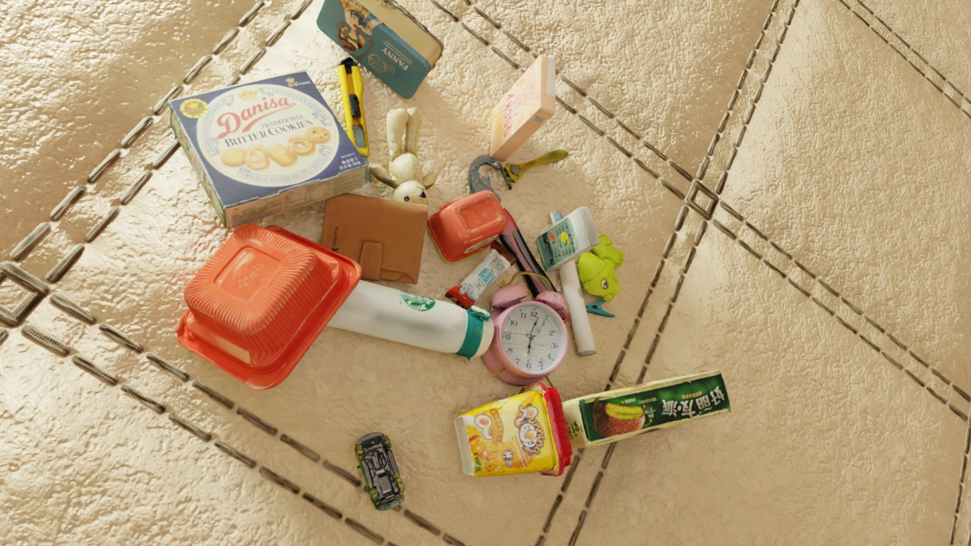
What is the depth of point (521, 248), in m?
1.000
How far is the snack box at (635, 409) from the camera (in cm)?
95.5
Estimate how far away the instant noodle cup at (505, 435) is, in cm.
88.0
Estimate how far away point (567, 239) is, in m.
0.963
